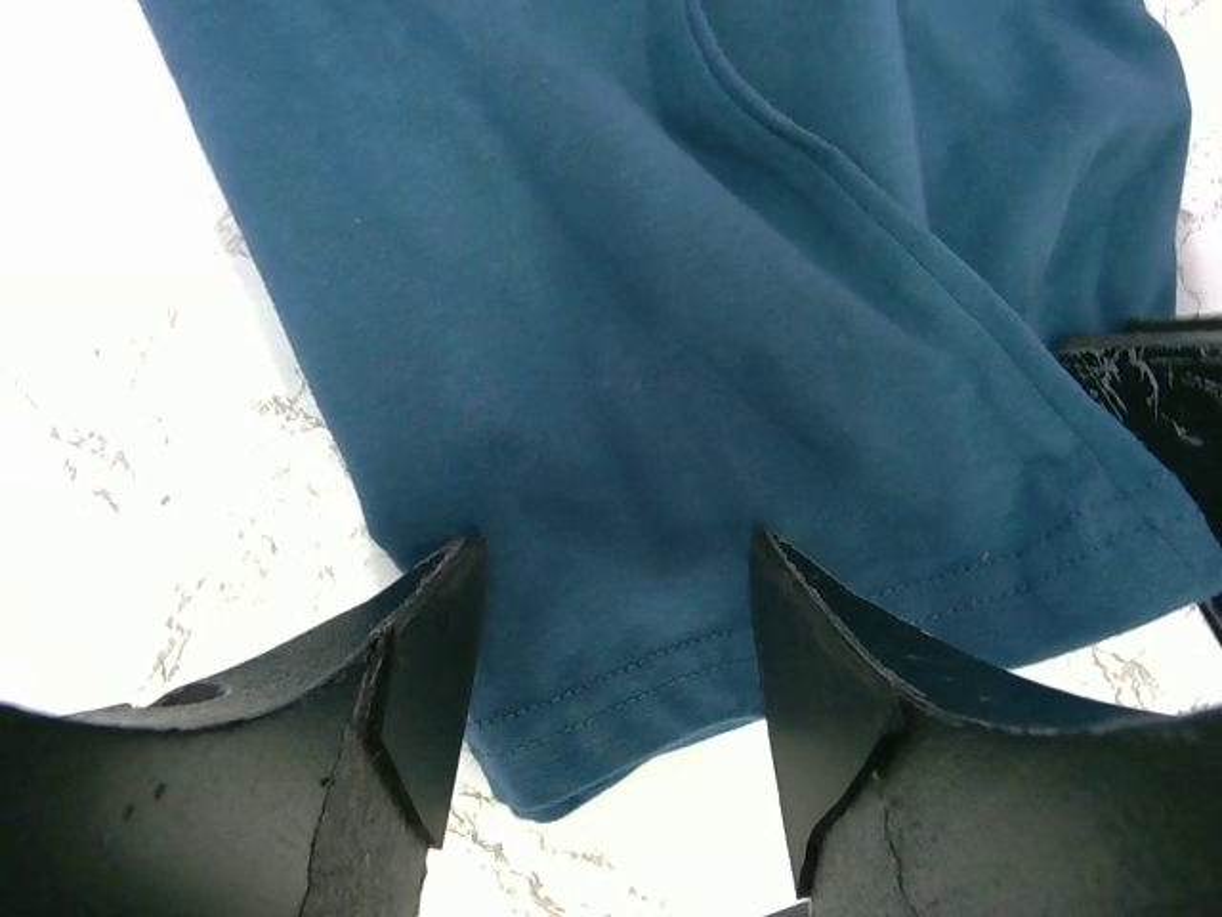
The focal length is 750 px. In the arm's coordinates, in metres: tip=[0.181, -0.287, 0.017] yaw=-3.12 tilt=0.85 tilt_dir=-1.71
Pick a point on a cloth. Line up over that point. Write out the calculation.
Cloth: pixel (642, 281)
Spot straight below the gripper: (612, 554)
Gap right in the image ≈ 0.004 m
Gap up in the image ≈ 0.052 m
Image right, in the arm's axes = (cos(yaw), sin(yaw)) = (cos(-3.12), sin(-3.12)) = (-1.000, -0.022)
Image up, in the arm's axes = (-sin(yaw), cos(yaw)) = (0.022, -1.000)
Move = gap right * image right + gap up * image up = 0.004 * (-1.000, -0.022) + 0.052 * (0.022, -1.000) = (-0.003, -0.052) m
New position = tip + move = (0.181, -0.287) + (-0.003, -0.052) = (0.178, -0.339) m
Distance to move = sqrt((-0.003)^2 + (-0.052)^2) = 0.052 m
Lined up before moving (within 0.02 m)? 0.052 >= 0.02, so no
